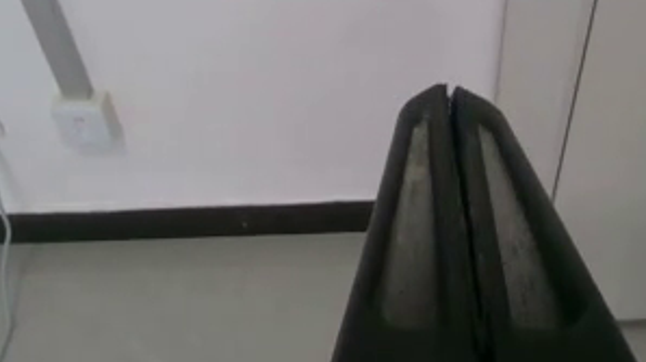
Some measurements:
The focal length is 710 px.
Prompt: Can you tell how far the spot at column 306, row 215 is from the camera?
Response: 105.7 cm

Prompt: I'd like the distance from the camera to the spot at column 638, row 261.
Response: 72.6 cm

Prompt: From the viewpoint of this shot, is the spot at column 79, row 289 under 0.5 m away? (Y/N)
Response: N

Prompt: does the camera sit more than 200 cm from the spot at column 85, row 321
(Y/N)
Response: N

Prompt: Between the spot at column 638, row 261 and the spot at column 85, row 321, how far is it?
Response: 72.3 cm

